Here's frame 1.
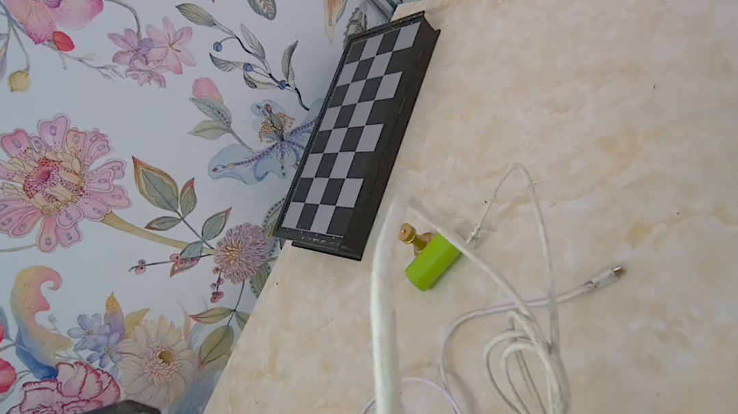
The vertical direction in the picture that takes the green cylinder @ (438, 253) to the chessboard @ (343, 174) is up.
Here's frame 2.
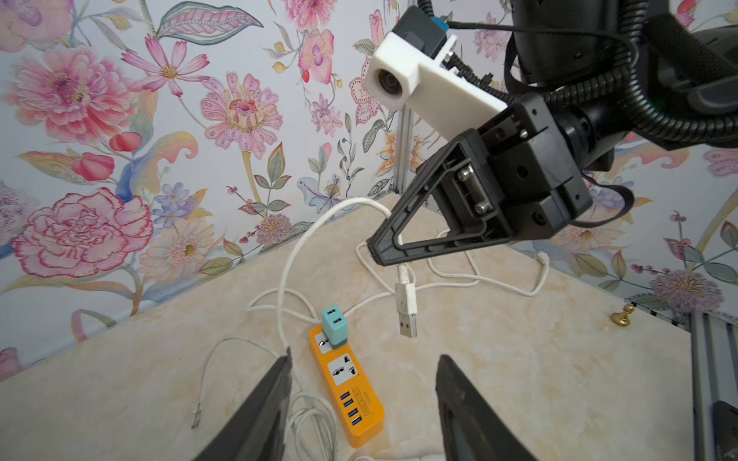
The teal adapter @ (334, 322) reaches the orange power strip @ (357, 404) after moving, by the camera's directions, 4 cm to the right, 8 cm down and 5 cm back.
